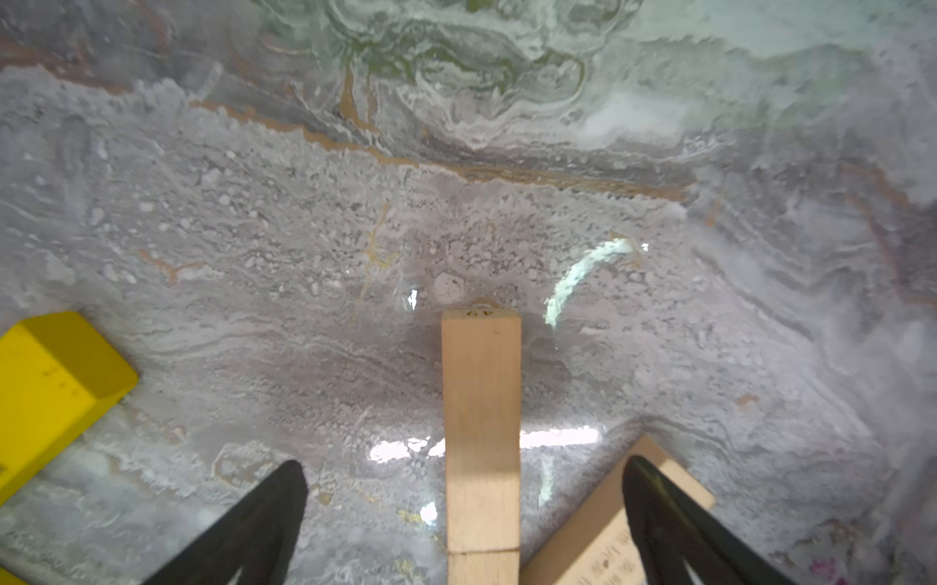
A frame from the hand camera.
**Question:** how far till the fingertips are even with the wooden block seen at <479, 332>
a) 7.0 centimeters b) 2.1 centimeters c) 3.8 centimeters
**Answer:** b

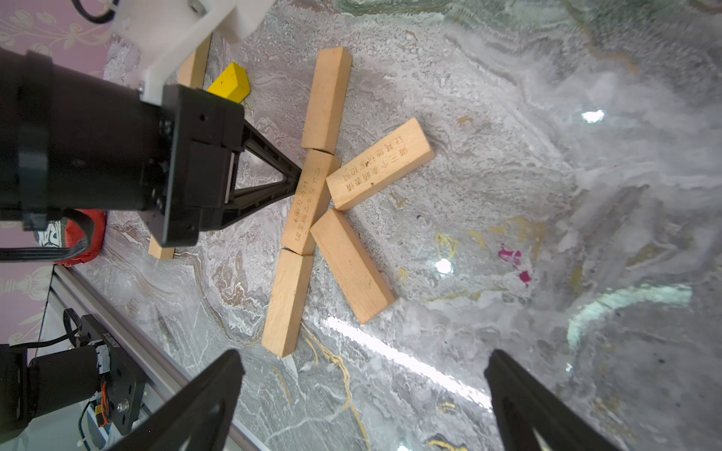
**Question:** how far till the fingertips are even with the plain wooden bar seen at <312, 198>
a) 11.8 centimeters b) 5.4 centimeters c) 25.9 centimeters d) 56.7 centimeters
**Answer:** a

